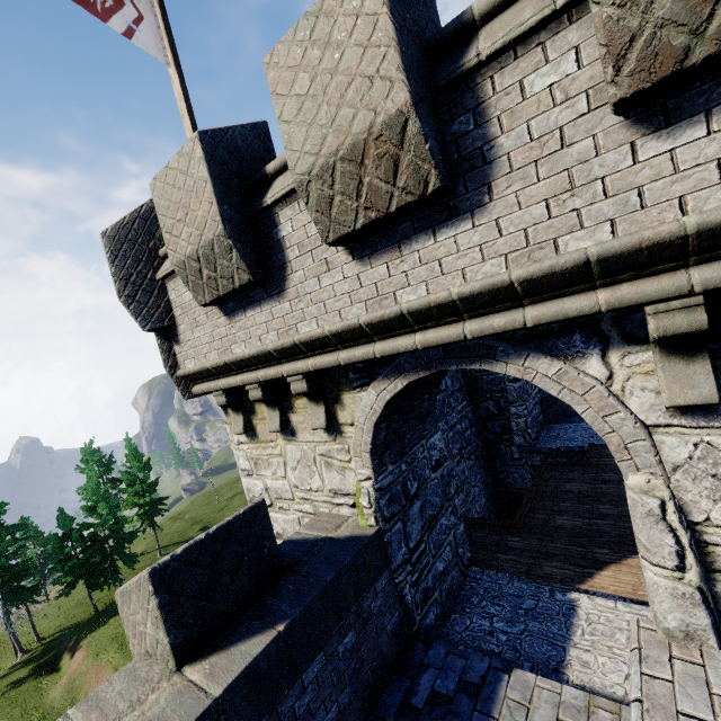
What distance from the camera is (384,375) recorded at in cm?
444

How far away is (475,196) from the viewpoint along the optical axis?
305 cm

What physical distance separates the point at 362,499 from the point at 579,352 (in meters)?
3.25

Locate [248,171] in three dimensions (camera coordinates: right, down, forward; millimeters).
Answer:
(-1451, -2443, 4668)

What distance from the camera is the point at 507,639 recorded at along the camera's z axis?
5160 millimetres

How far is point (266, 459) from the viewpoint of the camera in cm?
635

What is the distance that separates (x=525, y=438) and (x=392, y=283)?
9614mm

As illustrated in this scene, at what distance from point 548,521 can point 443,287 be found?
6.63 m

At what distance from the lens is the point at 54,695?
21.8 meters

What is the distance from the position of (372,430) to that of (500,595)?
3.88 meters

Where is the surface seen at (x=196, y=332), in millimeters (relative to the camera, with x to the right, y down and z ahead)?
(-2717, -458, 5977)

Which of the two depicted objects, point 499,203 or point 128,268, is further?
point 128,268

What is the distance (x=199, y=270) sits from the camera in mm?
4848

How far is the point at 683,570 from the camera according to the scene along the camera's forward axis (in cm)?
296

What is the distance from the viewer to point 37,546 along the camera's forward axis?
44094 mm

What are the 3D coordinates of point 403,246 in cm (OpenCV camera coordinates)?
(42, -112, 352)

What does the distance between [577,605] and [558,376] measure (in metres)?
4.37

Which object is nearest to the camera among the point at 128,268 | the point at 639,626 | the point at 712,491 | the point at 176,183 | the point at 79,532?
the point at 712,491

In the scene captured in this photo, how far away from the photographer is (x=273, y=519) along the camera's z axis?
660 cm

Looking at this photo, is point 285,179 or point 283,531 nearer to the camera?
point 285,179

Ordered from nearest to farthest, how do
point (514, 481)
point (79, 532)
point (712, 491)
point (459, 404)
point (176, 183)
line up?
point (712, 491) < point (176, 183) < point (459, 404) < point (514, 481) < point (79, 532)

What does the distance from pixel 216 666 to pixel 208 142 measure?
5.45 m

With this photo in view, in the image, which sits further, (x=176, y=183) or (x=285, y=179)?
(x=176, y=183)
